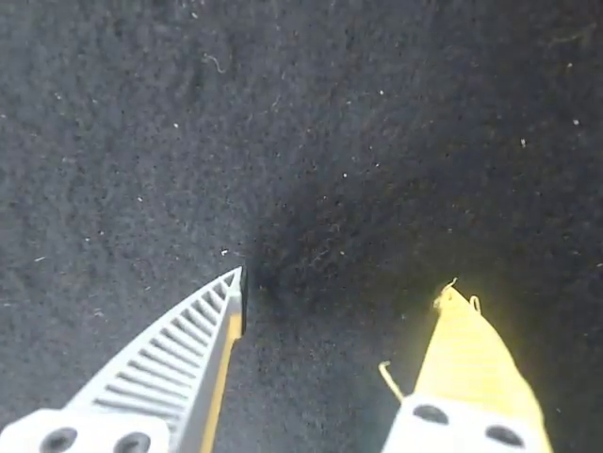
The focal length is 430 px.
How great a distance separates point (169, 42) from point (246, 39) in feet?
0.073

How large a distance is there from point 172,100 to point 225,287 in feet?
0.184

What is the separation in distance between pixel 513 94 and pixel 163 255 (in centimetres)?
11.2

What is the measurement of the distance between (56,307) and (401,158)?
0.118m

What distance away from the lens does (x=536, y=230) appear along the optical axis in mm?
125

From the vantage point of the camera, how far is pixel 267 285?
133 millimetres

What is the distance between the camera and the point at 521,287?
0.418ft

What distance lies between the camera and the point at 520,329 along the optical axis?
131 mm

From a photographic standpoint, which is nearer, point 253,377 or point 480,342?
point 480,342

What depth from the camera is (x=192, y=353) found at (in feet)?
0.314

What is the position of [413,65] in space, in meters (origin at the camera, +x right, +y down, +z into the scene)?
(0.034, -0.043, 0.118)

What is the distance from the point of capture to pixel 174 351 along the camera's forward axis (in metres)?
0.095

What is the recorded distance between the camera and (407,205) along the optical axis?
0.125 metres

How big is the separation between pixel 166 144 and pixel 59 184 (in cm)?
3.6

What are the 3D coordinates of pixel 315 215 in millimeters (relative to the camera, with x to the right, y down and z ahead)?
(7, -2, 128)

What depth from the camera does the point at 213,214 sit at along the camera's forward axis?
0.427ft

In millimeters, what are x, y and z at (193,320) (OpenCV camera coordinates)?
(-24, 25, 107)

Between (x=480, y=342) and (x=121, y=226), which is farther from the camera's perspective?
(x=121, y=226)

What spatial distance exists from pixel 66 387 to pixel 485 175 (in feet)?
0.492

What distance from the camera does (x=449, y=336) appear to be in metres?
0.103
